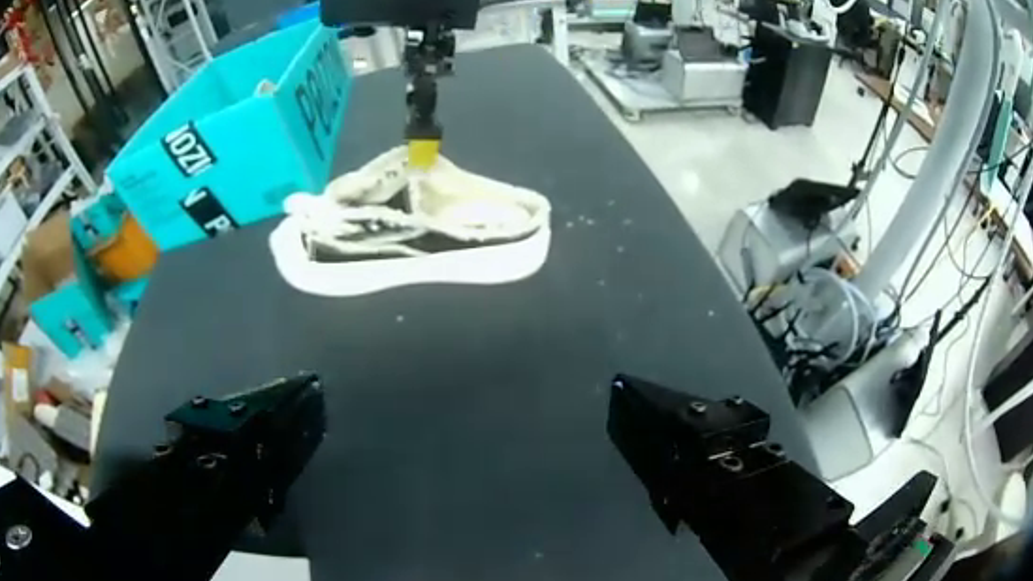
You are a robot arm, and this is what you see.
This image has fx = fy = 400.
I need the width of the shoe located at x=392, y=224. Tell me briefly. Looks like 11.9 cm.
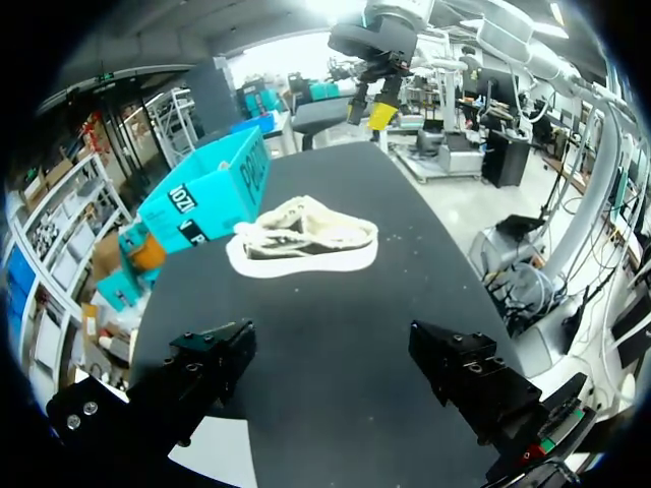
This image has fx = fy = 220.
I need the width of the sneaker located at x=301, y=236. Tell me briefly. Looks like 12.0 cm.
